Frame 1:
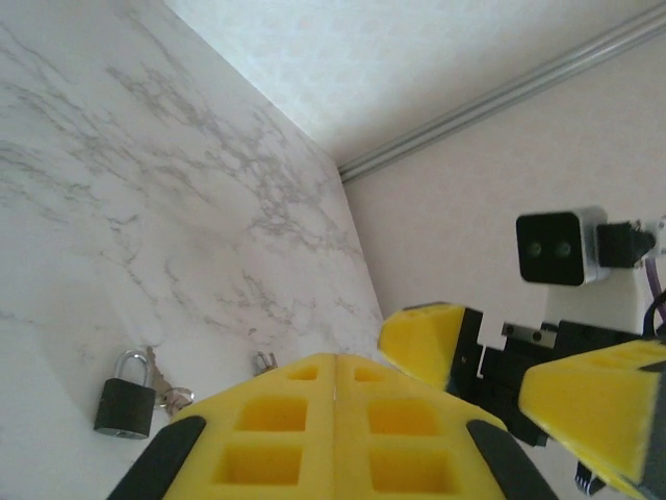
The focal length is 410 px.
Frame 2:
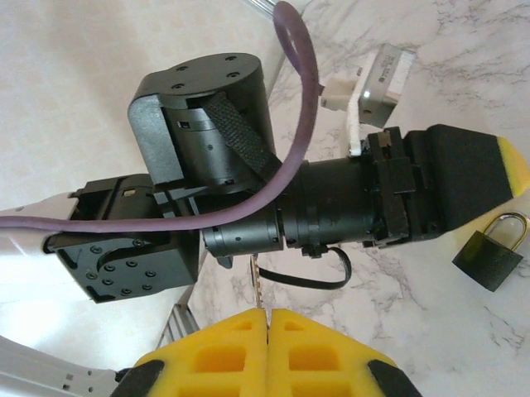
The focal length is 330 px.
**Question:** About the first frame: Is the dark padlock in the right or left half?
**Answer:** left

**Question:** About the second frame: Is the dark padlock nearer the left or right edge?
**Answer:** right

